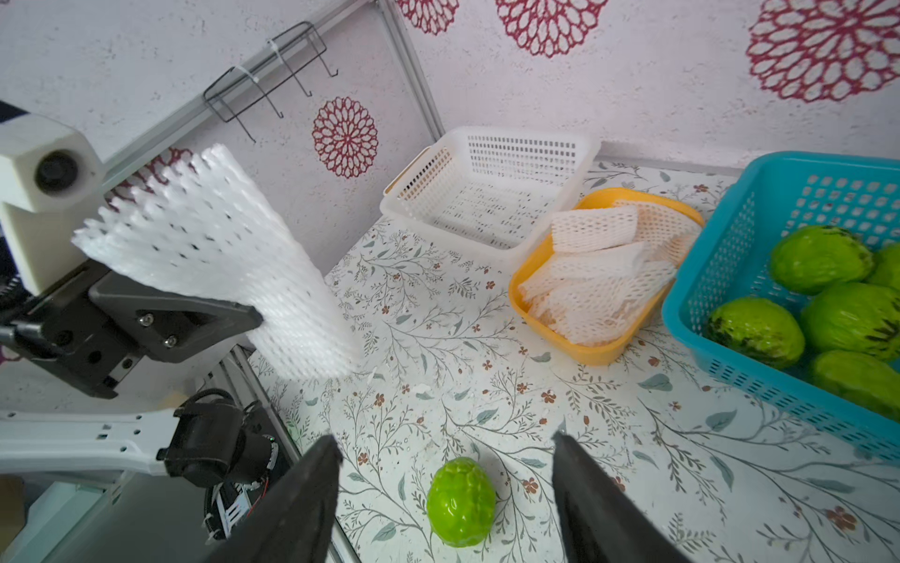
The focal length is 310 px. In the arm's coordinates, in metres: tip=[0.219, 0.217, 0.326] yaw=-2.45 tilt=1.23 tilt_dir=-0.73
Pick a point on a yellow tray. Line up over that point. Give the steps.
Yellow tray: at (588, 354)
Where the gripper would land: (575, 545)
Error right in the picture ≈ 0.061 m
Error up in the picture ≈ 0.158 m
Picture right, in the arm's axes = (cos(yaw), sin(yaw)) = (cos(-2.45), sin(-2.45)) = (-0.770, -0.638)
Picture up, in the arm's axes = (-sin(yaw), cos(yaw)) = (0.638, -0.770)
Move = error right · picture right + error up · picture up = 0.061 · (-0.770, -0.638) + 0.158 · (0.638, -0.770) = (0.054, -0.161) m
Target = tip + move = (0.219, 0.217) + (0.054, -0.161) = (0.273, 0.056) m
Length of the move = √(0.054² + (-0.161)²) = 0.170 m
Lined up to begin with (within 0.02 m)? 0.170 ≥ 0.02, so no
